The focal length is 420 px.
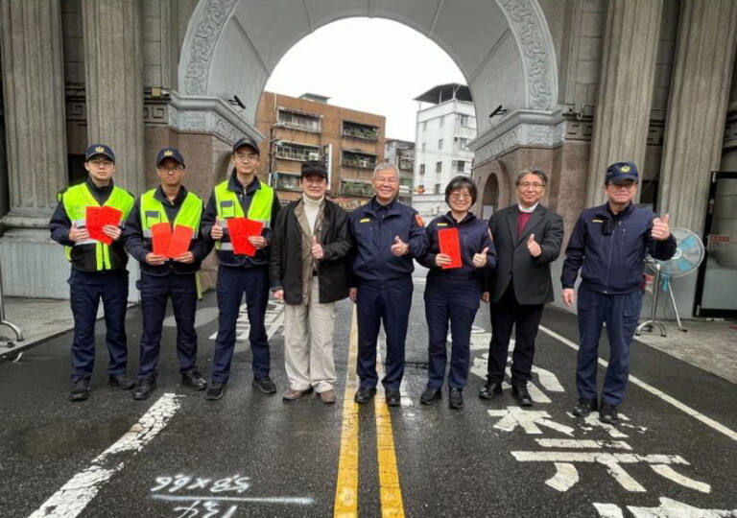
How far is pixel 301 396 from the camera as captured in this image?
13.1 feet

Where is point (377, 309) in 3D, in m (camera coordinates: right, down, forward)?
(0.08, 0.46, 3.88)

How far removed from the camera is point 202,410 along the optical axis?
3.67 metres

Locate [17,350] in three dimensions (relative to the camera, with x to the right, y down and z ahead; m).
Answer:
(-4.11, 1.07, 4.97)

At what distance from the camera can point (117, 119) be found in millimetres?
8062

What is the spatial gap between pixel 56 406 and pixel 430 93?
56817mm

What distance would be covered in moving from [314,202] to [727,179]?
8.51 metres

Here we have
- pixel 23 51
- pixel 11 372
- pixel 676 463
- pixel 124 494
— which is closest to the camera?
pixel 124 494

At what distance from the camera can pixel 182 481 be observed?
2.65 m

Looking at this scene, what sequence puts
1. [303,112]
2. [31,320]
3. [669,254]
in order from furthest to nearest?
[303,112] → [31,320] → [669,254]

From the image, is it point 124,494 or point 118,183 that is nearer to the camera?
point 124,494

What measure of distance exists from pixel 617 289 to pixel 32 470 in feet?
15.0

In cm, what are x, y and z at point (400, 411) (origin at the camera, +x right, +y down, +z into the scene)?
(28, 134, 375)

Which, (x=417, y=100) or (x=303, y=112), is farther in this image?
(x=417, y=100)

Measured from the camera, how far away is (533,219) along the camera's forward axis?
12.8ft

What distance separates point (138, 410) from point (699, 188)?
387 inches

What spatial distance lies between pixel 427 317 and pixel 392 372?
2.01 feet

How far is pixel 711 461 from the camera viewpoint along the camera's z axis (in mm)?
3078

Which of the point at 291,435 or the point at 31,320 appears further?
the point at 31,320

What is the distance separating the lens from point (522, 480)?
108 inches

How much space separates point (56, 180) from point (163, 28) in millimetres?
3668

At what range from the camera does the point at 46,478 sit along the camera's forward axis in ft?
8.70

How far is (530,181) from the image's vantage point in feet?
12.5
